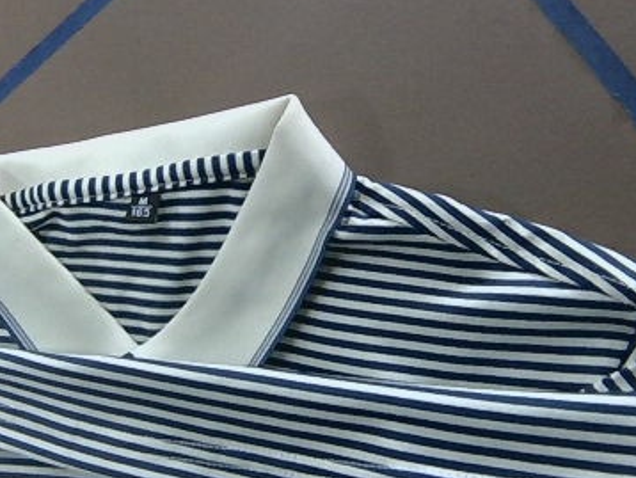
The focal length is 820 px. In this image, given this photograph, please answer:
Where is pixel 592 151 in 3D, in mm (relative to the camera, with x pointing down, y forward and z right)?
(-31, 300, 97)

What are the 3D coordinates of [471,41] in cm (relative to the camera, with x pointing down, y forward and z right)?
(-7.5, 31.5, 5.8)

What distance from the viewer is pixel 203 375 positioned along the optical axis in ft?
1.07

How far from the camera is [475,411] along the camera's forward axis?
296mm

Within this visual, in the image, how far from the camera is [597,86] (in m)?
0.30

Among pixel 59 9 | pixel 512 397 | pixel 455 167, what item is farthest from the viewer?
pixel 59 9

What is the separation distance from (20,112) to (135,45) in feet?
0.22

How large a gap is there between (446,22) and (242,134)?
92mm

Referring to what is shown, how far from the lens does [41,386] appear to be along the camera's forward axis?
0.35 meters

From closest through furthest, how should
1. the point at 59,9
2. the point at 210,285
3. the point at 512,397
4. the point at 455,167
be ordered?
1. the point at 512,397
2. the point at 455,167
3. the point at 210,285
4. the point at 59,9

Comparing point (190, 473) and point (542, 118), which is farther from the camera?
point (190, 473)

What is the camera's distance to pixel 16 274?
1.210ft

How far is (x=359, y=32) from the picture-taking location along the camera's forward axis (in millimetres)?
330

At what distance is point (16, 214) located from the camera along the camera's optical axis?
372mm

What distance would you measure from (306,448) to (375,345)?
0.05 meters

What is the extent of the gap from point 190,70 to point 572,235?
17.1 centimetres

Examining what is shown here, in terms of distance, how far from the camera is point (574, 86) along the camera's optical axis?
303 millimetres

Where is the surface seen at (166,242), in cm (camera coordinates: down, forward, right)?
(0.2, 35.0, -6.5)

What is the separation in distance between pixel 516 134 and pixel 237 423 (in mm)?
154

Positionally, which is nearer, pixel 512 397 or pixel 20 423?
pixel 512 397

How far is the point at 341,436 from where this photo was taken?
1.018ft

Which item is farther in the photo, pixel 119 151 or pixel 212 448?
pixel 119 151

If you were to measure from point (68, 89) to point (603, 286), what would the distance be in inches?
9.57
